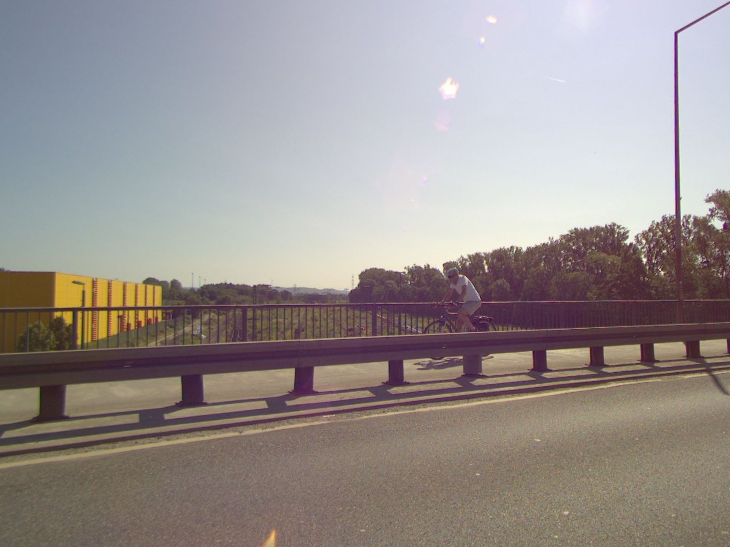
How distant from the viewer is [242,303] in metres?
8.77

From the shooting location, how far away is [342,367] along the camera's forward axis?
26.3ft

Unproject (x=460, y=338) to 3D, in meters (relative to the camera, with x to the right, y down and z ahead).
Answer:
(1.35, 0.89, 7.23)

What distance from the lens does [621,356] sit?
926 centimetres

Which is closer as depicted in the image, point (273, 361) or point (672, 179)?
point (273, 361)

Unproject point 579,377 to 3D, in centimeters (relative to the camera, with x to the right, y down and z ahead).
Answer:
(316, 146, 747)

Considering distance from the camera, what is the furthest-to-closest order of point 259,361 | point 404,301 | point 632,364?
point 404,301
point 632,364
point 259,361

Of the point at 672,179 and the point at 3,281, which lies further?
the point at 3,281

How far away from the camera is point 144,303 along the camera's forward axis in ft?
26.5

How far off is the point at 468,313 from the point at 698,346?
17.5 feet

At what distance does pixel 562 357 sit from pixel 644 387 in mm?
2061

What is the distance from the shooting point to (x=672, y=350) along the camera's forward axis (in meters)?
10.0

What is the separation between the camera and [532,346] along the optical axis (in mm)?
8176

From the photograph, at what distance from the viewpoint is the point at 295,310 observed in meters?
9.30

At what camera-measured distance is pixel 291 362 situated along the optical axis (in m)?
6.04

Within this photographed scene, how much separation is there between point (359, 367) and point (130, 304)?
3596 millimetres

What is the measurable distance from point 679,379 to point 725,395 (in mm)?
940

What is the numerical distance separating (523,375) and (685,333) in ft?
13.6

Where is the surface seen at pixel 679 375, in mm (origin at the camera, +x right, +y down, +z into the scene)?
(4833, 1510, 7759)

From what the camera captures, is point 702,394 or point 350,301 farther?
point 350,301

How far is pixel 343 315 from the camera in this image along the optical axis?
964 centimetres

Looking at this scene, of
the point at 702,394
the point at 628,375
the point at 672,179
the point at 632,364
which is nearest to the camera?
the point at 702,394

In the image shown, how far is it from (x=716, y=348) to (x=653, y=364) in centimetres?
281
